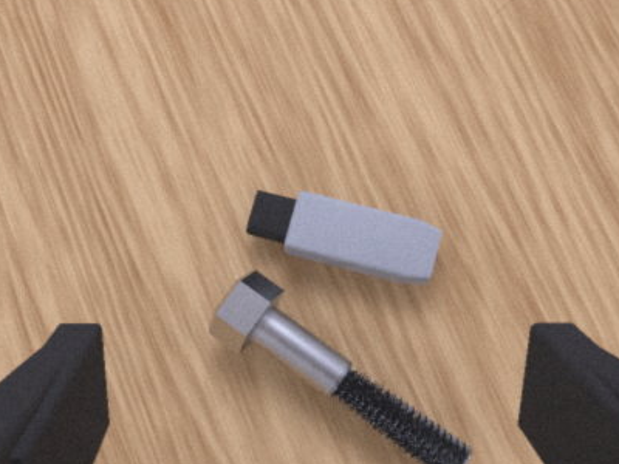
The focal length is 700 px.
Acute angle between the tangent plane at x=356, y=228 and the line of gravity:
90 deg
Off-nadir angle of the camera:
12 deg
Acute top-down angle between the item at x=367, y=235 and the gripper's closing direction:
16 deg
